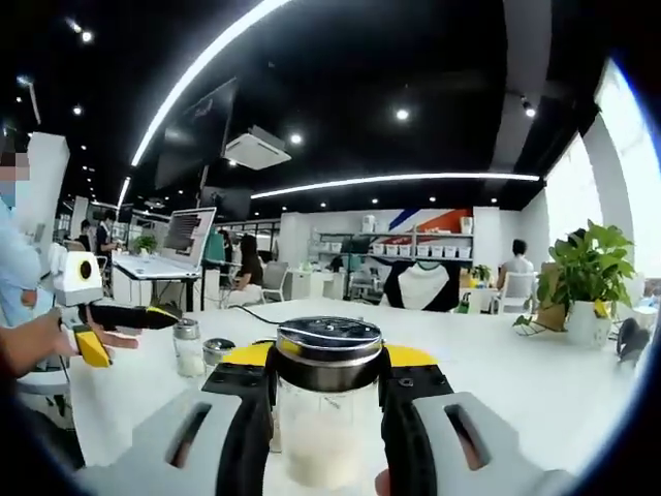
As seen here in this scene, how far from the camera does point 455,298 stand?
921 millimetres

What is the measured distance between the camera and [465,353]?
1.329ft

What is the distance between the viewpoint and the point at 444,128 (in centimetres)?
250.7

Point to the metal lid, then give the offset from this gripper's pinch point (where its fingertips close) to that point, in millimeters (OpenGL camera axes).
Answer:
(331,339), offset (-10, 13, 33)

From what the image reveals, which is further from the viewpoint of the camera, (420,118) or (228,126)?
(420,118)

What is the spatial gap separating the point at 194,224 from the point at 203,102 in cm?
51.3

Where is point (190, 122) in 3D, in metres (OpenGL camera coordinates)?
(-0.582, 0.531, -0.675)

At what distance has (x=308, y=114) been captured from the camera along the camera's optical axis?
2736mm

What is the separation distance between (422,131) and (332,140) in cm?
150.4

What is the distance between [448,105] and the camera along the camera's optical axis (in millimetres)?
2022

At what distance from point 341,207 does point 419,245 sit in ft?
7.920

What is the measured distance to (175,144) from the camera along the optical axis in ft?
2.393

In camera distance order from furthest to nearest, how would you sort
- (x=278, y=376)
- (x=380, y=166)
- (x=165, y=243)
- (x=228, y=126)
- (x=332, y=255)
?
1. (x=332, y=255)
2. (x=380, y=166)
3. (x=165, y=243)
4. (x=228, y=126)
5. (x=278, y=376)

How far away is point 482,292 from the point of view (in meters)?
2.103

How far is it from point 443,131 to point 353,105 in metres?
1.384

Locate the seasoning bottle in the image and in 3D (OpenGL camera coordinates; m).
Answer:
(328, 413), at (0.000, -0.080, -0.082)

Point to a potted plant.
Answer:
[589, 279]

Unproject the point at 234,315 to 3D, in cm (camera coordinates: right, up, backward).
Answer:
(-30.4, -22.3, -64.4)

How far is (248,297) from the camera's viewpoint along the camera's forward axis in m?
2.187
